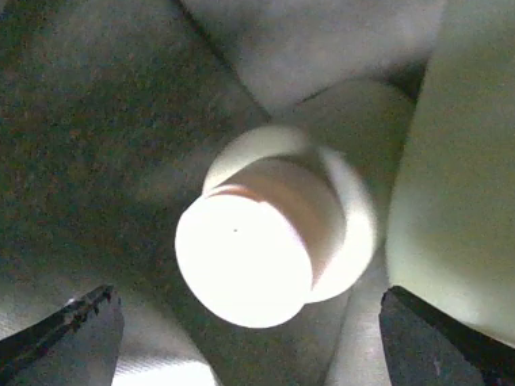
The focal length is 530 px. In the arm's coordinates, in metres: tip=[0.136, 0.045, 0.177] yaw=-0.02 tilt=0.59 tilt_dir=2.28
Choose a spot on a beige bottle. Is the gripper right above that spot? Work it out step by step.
Beige bottle: pixel (282, 232)
Where the gripper would land: (266, 274)
Gap right in the picture ≈ 0.005 m
Gap up in the picture ≈ 0.015 m
Picture right, in the arm's axes = (cos(yaw), sin(yaw)) = (cos(-0.02), sin(-0.02)) = (1.000, -0.020)
Picture up, in the arm's axes = (-sin(yaw), cos(yaw)) = (0.020, 1.000)
Move = gap right × picture right + gap up × picture up = 0.005 × (1.000, -0.020) + 0.015 × (0.020, 1.000) = (0.005, 0.015) m
Goal = tip + move = (0.136, 0.045) + (0.005, 0.015) = (0.141, 0.060) m
Distance to move = √(0.005² + 0.015²) = 0.016 m
Lined up (within 0.02 m)? 0.016 < 0.02, so yes
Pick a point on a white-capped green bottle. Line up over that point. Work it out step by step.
White-capped green bottle: pixel (502, 186)
Where the gripper would land: (266, 274)
Gap right in the picture ≈ 0.060 m
Gap up in the picture ≈ 0.022 m
Picture right, in the arm's axes = (cos(yaw), sin(yaw)) = (cos(-0.02), sin(-0.02)) = (1.000, -0.020)
Picture up, in the arm's axes = (-sin(yaw), cos(yaw)) = (0.020, 1.000)
Move = gap right × picture right + gap up × picture up = 0.060 × (1.000, -0.020) + 0.022 × (0.020, 1.000) = (0.060, 0.021) m
Goal = tip + move = (0.136, 0.045) + (0.060, 0.021) = (0.196, 0.066) m
Distance to move = √(0.060² + 0.021²) = 0.064 m
Lined up already (within 0.02 m)? 0.064 ≥ 0.02, so no
